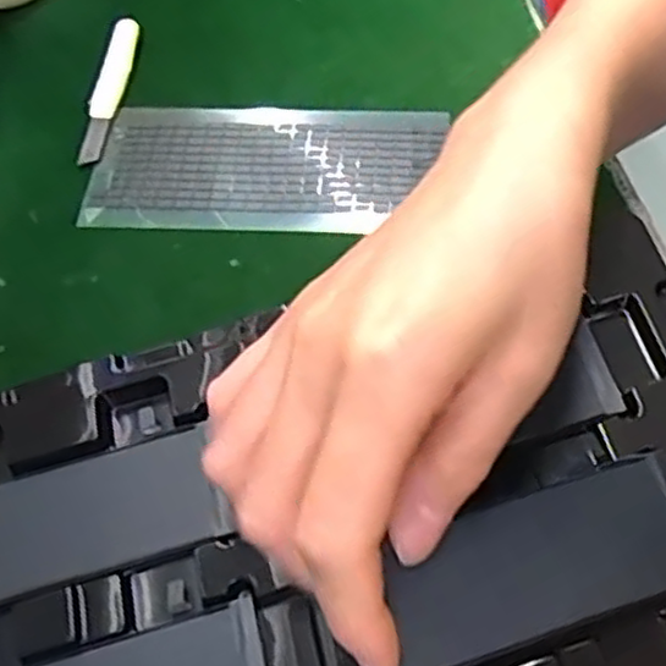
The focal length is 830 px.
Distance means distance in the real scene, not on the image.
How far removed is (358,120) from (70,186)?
0.455ft

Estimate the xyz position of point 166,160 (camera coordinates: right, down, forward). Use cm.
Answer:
(-7.8, -8.2, 39.6)

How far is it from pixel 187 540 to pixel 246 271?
0.453 ft

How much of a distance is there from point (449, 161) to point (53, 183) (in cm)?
22.6

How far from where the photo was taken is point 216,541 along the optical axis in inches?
10.13

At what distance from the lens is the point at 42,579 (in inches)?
10.43

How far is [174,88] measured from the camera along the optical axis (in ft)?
1.38

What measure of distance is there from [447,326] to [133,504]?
12.8 centimetres

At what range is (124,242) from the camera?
0.38 meters

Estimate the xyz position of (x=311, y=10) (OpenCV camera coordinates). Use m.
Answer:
(-0.012, -0.174, 0.438)

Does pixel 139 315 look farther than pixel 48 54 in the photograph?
No

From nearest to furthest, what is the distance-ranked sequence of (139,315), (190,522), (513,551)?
1. (513,551)
2. (190,522)
3. (139,315)

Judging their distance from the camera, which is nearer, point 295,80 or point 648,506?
point 648,506

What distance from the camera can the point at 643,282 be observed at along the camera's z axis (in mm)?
274

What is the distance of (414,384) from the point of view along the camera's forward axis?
194 millimetres

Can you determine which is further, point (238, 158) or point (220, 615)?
point (238, 158)

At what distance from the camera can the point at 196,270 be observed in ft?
1.22

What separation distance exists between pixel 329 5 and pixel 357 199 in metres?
0.13

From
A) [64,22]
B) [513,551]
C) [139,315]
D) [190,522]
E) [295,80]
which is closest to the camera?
[513,551]

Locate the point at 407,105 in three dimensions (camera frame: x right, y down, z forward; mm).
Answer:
(37, -114, 404)

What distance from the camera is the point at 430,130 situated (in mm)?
389

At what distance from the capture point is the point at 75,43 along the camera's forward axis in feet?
1.49

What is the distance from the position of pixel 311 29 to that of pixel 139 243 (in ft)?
0.49
